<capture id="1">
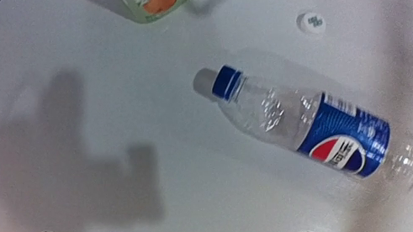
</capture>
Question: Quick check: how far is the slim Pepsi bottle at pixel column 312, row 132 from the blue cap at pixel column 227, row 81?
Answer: The Euclidean distance from the slim Pepsi bottle at pixel column 312, row 132 to the blue cap at pixel column 227, row 81 measures 88 millimeters.

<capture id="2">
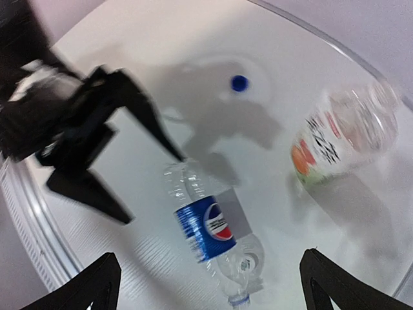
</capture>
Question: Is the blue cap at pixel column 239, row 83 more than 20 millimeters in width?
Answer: yep

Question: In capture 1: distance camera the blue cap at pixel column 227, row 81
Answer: The blue cap at pixel column 227, row 81 is at a depth of 255 millimeters.

